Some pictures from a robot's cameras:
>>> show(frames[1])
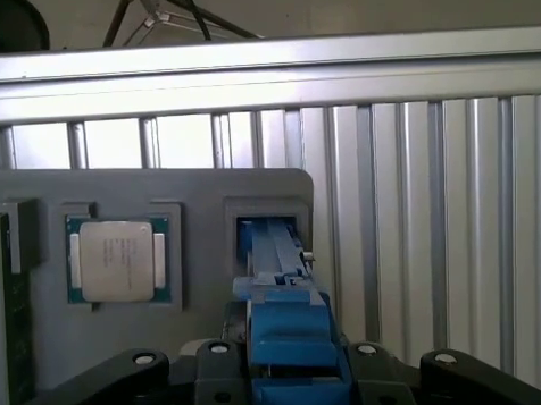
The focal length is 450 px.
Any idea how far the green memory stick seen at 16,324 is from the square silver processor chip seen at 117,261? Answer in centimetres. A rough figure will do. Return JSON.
{"result_cm": 6}

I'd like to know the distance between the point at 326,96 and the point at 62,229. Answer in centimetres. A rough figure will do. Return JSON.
{"result_cm": 16}

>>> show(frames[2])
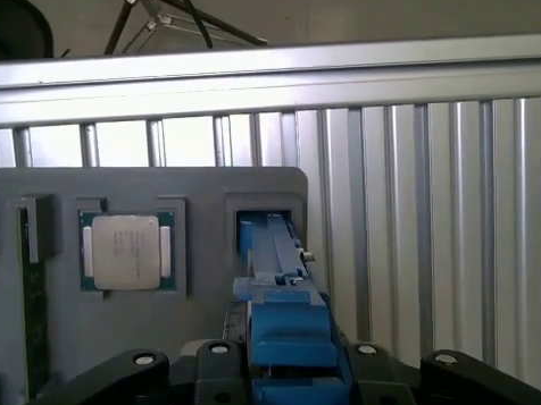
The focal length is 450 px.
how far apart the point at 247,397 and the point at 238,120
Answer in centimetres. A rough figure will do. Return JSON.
{"result_cm": 19}

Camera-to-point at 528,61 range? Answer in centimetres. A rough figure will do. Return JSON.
{"result_cm": 28}

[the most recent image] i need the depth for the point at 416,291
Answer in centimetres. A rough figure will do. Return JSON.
{"result_cm": 29}

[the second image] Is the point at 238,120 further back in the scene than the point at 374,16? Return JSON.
{"result": false}

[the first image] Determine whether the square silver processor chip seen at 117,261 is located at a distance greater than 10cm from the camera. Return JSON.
{"result": true}

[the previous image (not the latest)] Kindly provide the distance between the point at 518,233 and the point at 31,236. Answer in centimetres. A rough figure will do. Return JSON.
{"result_cm": 27}

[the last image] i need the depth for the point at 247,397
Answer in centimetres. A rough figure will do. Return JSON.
{"result_cm": 9}

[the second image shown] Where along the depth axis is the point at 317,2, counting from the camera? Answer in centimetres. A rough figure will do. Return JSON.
{"result_cm": 106}

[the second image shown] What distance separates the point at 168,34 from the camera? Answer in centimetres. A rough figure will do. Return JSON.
{"result_cm": 97}

